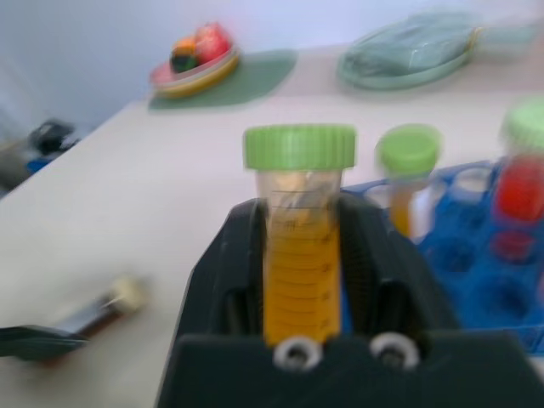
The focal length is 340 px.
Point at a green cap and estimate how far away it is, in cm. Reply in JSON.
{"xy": [278, 146], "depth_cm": 9.1}
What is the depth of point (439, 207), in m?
0.23
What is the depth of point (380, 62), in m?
0.47
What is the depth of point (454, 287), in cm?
19.0
